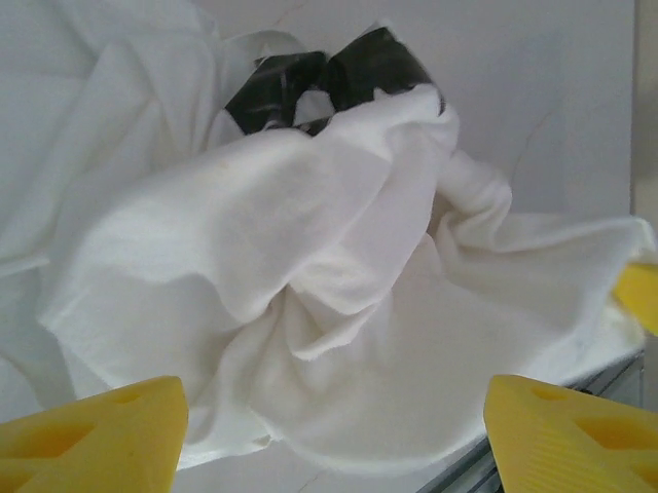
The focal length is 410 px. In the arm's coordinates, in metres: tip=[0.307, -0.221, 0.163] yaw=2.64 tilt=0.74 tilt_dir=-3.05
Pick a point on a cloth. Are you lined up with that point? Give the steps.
Cloth: pixel (334, 285)
Where the gripper would land, going straight down: (168, 302)
Offset right in the image ≈ 0.041 m
Offset up in the image ≈ 0.015 m
Image right, in the arm's axes = (cos(yaw), sin(yaw)) = (cos(2.64), sin(2.64)) = (-0.877, 0.481)
Image up, in the arm's axes = (-sin(yaw), cos(yaw)) = (-0.481, -0.877)
Move = offset right × image right + offset up × image up = 0.041 × (-0.877, 0.481) + 0.015 × (-0.481, -0.877) = (-0.043, 0.007) m
Goal = tip + move = (0.307, -0.221) + (-0.043, 0.007) = (0.264, -0.214) m
Length of the move = √((-0.043)² + 0.007²) = 0.044 m
Lined up (within 0.02 m)? 0.044 ≥ 0.02, so no
